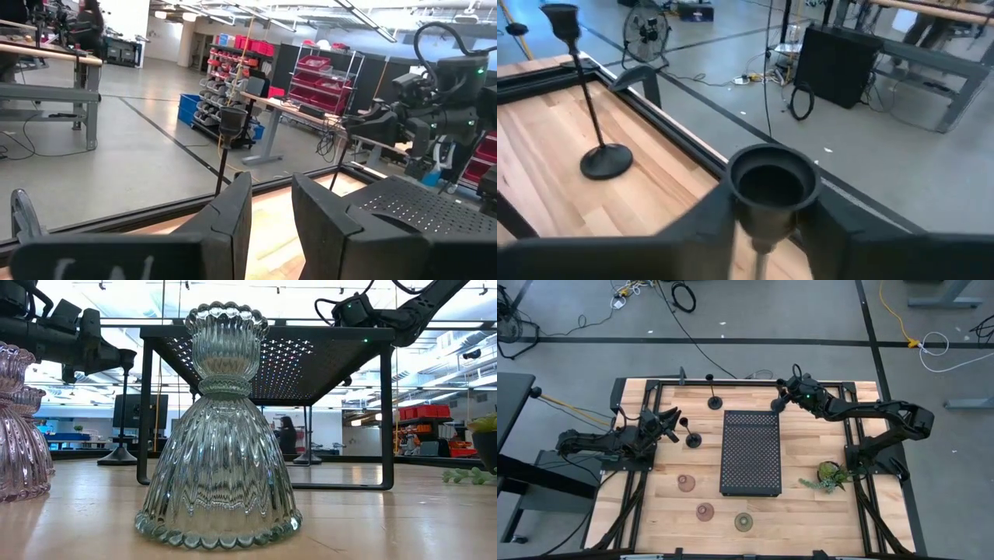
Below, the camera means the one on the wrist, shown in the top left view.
the black perforated rectangular tray at (424, 204) distance along gripper axis (centimeters)	18.3
offset from gripper axis to the black perforated rectangular tray at (424, 204) (centimeters)	right: 21.6, down: 13.1
